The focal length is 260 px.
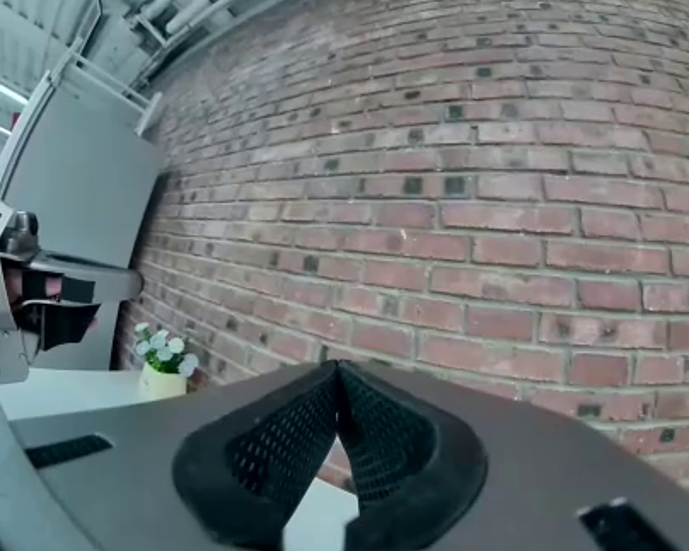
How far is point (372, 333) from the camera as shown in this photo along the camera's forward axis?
0.459 metres

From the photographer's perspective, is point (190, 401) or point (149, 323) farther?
point (149, 323)

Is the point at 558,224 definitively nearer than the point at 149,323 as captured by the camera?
Yes

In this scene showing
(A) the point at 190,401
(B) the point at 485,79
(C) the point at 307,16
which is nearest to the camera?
(A) the point at 190,401

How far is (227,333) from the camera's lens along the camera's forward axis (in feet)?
1.986

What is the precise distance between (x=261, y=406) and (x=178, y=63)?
2341 mm

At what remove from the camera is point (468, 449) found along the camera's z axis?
5.7cm

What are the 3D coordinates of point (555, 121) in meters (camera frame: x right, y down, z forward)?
(0.402, -0.276, 0.355)

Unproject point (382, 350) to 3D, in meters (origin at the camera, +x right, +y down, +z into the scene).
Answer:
(0.066, 0.131, 0.447)

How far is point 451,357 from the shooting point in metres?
0.397

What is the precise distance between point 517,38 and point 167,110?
5.430 ft

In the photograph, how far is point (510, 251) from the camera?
0.378 metres

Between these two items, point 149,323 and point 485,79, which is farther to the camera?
point 149,323

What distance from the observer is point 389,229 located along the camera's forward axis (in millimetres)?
473

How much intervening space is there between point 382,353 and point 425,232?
0.739ft

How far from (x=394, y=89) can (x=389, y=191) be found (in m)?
0.277

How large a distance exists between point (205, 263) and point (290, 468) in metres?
0.718

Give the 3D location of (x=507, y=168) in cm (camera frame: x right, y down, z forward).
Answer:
(29.3, -18.5, 39.2)

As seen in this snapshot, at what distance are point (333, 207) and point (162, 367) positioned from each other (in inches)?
21.06

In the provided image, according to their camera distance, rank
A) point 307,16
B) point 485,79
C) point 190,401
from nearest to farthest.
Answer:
point 190,401, point 485,79, point 307,16

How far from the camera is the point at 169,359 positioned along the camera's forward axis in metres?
0.512

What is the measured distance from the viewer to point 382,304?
0.460m

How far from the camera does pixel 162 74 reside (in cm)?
143.2
